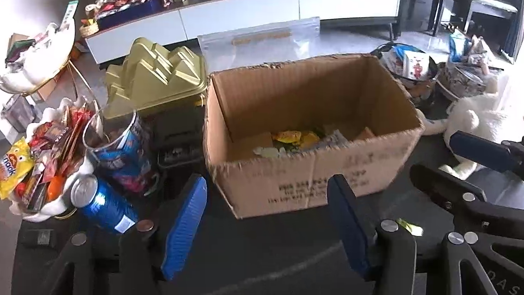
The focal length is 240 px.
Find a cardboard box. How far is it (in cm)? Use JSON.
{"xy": [353, 93], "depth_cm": 37.3}
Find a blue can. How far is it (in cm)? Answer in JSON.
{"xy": [93, 196], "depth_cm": 24.4}
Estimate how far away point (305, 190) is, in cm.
27.9
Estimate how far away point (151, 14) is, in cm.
113.7
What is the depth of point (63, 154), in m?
0.29
